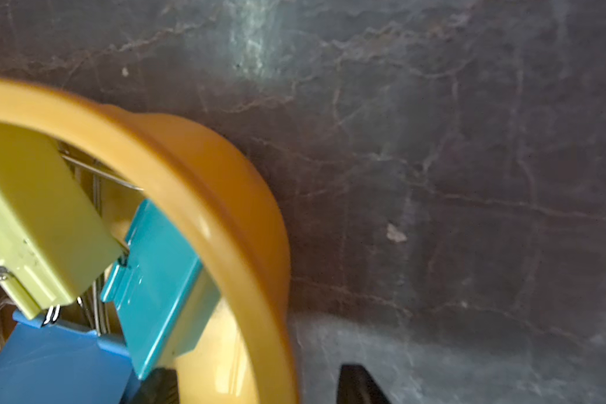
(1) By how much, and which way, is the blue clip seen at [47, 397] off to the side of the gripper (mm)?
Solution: Left by 63 mm.
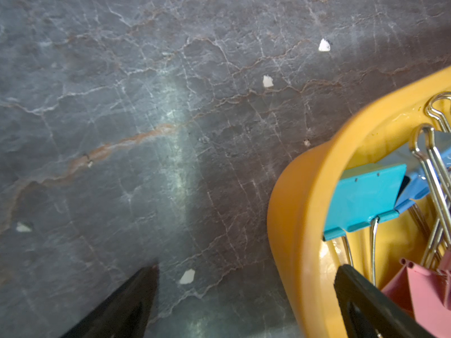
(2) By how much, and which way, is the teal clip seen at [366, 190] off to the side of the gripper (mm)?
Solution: Right by 63 mm.
